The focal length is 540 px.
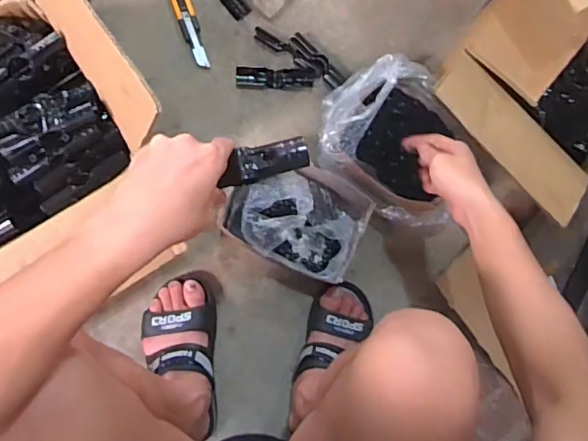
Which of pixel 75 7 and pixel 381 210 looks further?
pixel 381 210

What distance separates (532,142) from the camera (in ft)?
2.50

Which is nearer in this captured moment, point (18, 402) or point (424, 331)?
point (18, 402)

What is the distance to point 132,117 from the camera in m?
0.67

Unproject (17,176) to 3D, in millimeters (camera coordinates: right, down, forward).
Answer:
(-358, -56, 697)

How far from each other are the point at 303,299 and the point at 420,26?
50.8cm

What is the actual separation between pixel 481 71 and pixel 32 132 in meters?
0.62

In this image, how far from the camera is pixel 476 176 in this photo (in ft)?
2.04

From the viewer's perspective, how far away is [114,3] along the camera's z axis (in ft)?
2.87

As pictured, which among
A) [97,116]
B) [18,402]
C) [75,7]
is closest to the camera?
[18,402]

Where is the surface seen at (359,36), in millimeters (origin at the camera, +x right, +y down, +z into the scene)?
(112, -316, 920)

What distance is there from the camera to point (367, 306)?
877 millimetres

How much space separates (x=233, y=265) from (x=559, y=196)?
0.52 meters

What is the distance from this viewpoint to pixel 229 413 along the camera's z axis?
0.85 meters

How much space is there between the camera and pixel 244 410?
33.61 inches

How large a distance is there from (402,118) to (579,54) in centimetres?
27.8

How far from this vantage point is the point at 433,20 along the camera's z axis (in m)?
0.93

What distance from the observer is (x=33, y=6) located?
74.4 cm

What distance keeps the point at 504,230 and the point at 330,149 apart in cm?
30.7

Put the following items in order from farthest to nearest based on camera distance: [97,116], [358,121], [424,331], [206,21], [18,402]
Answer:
[206,21], [358,121], [97,116], [424,331], [18,402]

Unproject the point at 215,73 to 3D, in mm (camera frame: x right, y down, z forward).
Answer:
(-130, -244, 891)

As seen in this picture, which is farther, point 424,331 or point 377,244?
point 377,244

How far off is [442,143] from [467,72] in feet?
0.48
